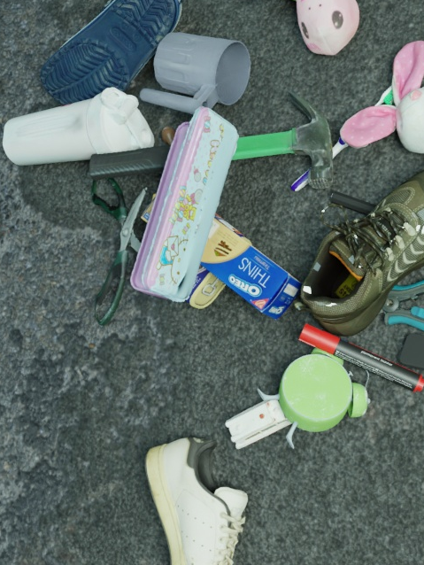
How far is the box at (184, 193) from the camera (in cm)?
91.4
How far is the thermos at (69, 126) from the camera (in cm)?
115.0
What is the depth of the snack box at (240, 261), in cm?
96.3
